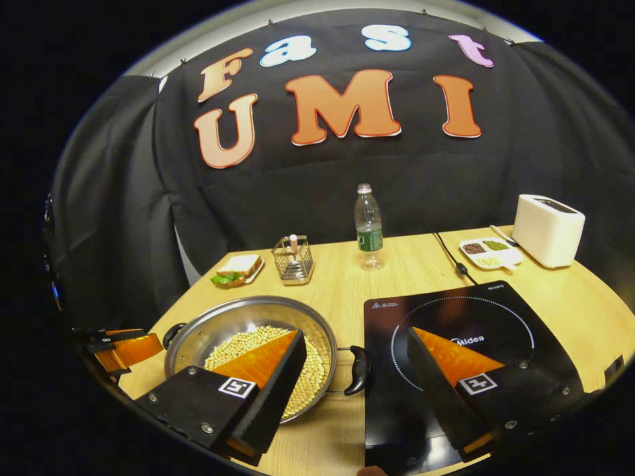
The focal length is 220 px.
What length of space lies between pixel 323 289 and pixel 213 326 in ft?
0.868

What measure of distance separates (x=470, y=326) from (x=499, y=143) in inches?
28.82

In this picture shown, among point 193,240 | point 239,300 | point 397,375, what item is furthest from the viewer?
point 193,240

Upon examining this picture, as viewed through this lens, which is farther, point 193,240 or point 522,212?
point 193,240

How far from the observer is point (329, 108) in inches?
21.59

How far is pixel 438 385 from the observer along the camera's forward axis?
0.065m

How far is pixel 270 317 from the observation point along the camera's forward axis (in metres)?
0.342

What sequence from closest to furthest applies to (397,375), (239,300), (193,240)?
(397,375) < (239,300) < (193,240)

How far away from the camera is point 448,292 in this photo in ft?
0.950

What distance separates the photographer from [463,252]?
1.489ft

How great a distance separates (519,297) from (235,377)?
379mm

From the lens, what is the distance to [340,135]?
581mm

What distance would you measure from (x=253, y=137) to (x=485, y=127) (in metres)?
0.805

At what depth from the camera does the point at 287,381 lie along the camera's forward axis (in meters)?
0.096

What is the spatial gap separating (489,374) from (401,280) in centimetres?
39.6

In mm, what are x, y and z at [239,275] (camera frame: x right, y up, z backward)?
(-214, -111, -538)

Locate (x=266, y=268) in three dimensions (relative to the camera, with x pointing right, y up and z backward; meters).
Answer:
(-0.161, -0.107, -0.644)

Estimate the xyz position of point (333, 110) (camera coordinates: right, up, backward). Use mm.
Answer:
(31, 453, -549)

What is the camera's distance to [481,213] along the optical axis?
593 millimetres

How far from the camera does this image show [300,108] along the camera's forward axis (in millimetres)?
562

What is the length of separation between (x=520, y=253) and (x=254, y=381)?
0.596m

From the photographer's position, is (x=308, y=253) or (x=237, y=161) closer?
(x=308, y=253)

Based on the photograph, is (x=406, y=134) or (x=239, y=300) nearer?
(x=239, y=300)
